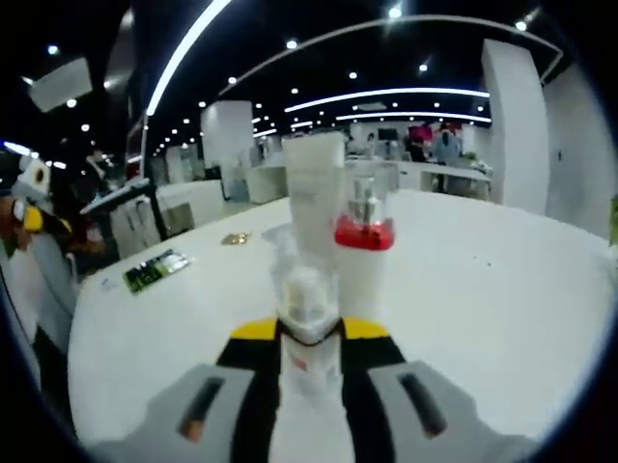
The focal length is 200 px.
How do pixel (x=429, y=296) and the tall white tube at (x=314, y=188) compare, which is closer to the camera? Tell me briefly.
That's the tall white tube at (x=314, y=188).

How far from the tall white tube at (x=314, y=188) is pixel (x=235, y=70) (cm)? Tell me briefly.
About 415.5 centimeters.

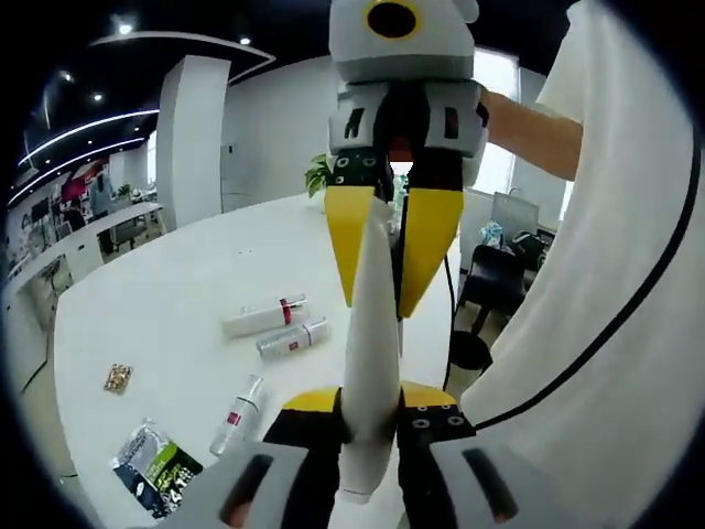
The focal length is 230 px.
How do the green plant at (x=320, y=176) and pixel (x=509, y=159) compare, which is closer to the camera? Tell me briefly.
That's the green plant at (x=320, y=176).

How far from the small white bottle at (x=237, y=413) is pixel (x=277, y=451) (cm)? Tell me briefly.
About 21.6 centimeters.

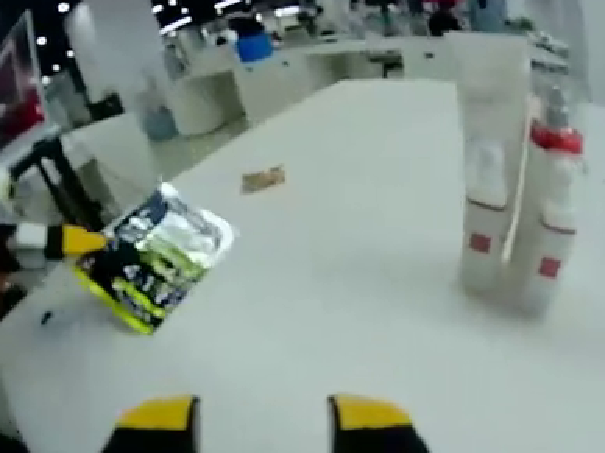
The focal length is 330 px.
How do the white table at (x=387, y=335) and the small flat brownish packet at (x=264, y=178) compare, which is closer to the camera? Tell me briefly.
That's the white table.

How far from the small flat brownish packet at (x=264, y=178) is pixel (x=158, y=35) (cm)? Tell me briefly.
About 462.6 centimeters.

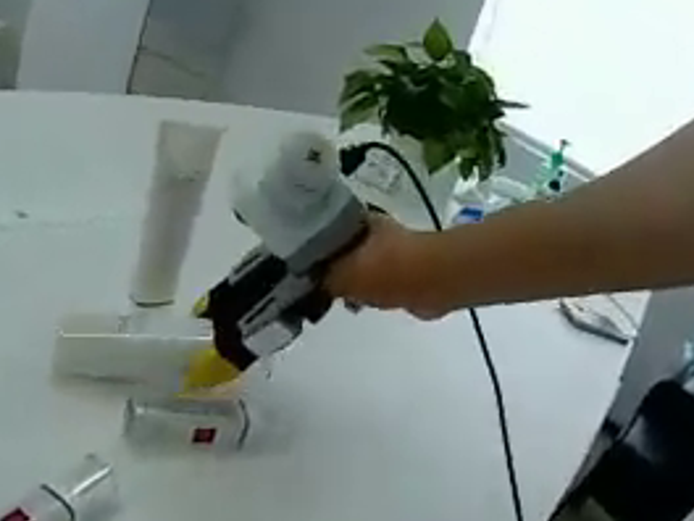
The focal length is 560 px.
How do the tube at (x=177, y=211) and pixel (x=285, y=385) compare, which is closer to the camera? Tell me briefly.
That's the tube at (x=177, y=211).

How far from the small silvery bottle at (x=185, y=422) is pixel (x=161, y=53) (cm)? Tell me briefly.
About 354.4 centimeters.

